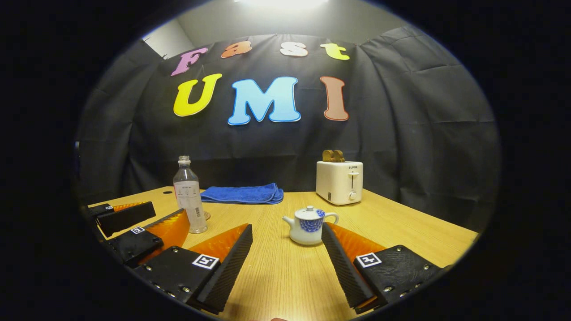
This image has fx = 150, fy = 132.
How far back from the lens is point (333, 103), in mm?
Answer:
700
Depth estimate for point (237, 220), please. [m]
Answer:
0.363
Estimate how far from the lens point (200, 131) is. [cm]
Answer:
64.3
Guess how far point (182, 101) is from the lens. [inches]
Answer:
24.3
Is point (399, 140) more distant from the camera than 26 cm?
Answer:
Yes.
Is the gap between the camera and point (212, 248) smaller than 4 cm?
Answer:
No.
